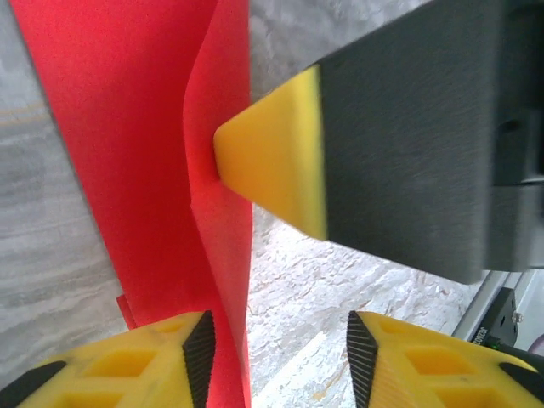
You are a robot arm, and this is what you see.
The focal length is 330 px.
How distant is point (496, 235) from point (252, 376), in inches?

4.4 in.

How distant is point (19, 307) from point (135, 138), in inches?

2.2 in.

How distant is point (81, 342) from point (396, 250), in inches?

3.6 in.

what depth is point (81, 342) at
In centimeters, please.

9.7 cm.

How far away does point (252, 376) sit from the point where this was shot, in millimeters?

140 mm.

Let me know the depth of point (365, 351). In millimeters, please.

79 mm.

